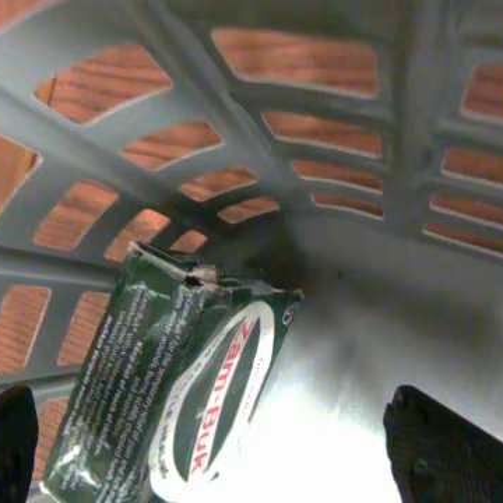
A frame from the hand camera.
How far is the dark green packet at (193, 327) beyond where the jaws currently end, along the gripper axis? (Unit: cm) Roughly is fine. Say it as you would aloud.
one centimetre
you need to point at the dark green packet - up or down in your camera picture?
up
